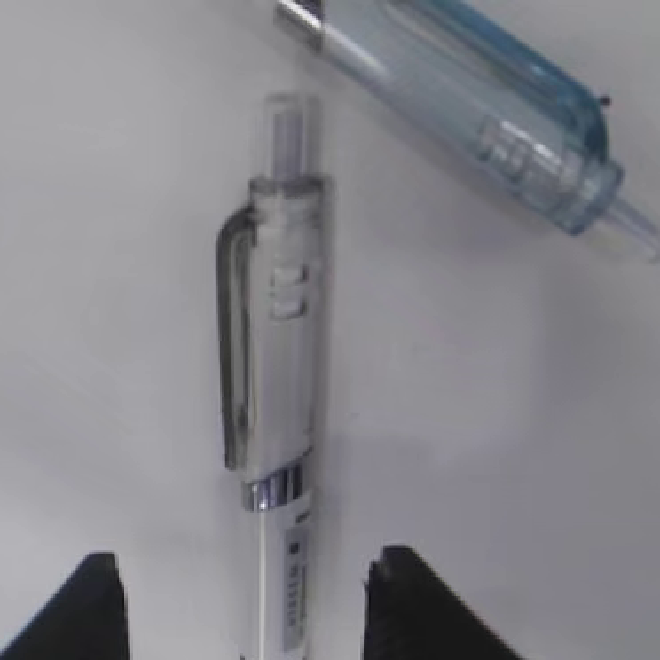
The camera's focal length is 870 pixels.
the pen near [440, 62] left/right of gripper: Right
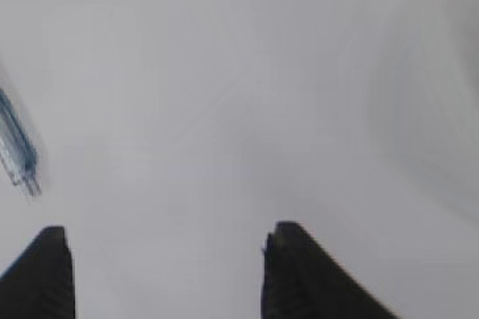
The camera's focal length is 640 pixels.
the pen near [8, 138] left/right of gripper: Left
